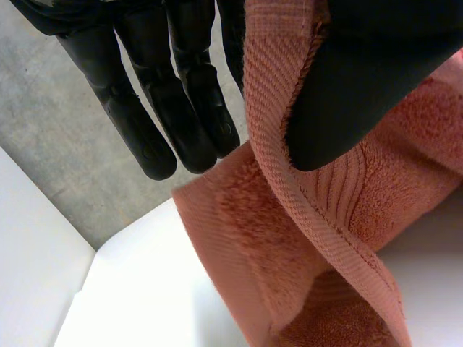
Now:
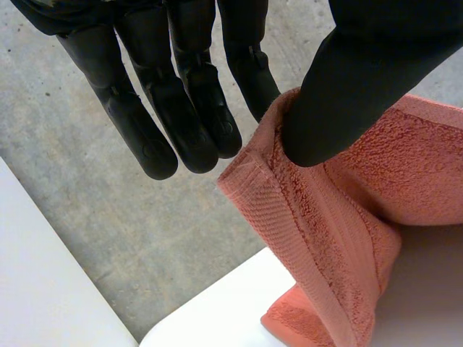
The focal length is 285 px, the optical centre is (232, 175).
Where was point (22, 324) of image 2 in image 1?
out of view
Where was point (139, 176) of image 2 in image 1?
[86, 96]
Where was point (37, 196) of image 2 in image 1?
out of view
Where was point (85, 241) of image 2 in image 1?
[36, 159]
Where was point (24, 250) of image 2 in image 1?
out of view
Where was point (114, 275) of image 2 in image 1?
[69, 192]
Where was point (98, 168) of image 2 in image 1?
[42, 86]
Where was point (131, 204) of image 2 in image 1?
[80, 124]
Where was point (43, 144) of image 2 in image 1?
out of view
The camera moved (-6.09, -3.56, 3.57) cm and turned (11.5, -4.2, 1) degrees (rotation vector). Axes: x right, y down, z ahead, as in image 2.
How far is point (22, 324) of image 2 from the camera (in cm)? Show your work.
Match in image 1: out of view, so can't triangulate
Estimated depth ≈ 32.1 cm
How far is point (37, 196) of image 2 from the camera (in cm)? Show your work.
Match in image 1: out of view, so can't triangulate
Estimated depth ≈ 50.0 cm
